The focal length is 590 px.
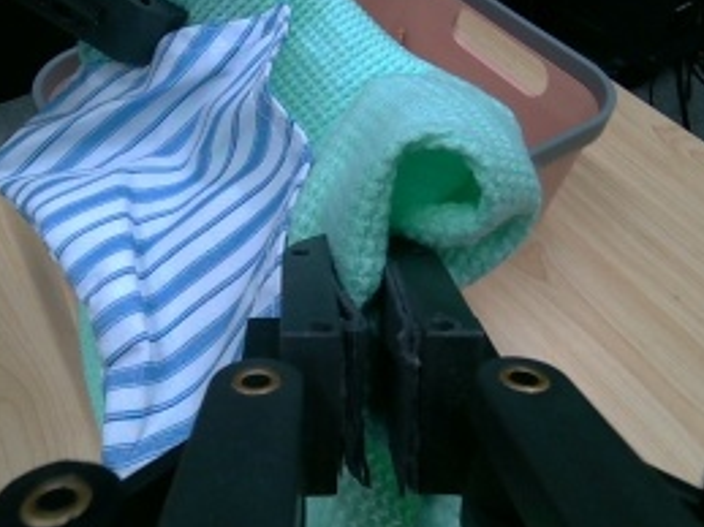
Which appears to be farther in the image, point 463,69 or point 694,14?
point 694,14

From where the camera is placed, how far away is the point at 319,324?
7.9 cm

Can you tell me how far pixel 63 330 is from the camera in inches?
12.16

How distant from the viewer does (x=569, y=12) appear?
1.543 metres

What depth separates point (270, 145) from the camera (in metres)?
0.144

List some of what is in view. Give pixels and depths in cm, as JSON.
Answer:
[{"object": "blue-and-white striped cloth", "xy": [167, 215], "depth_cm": 13.9}, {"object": "mint-green waffle towel", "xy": [371, 93], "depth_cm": 11.6}, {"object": "pink tub", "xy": [531, 52], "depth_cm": 35.7}]

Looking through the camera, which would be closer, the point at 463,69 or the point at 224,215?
the point at 224,215

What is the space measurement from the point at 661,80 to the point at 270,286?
6.064 ft

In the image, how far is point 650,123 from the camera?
445mm

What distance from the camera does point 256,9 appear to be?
14.5cm

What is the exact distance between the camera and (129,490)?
0.060 m

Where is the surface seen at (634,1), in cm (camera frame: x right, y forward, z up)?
(67.2, 144.0, 62.8)

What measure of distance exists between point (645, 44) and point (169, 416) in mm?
1696

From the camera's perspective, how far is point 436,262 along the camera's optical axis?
97mm

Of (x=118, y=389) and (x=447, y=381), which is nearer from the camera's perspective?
(x=447, y=381)

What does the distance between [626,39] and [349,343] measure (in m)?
1.698

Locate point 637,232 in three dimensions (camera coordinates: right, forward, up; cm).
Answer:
(17.6, 38.0, 2.0)

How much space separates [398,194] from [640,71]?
1.733 meters
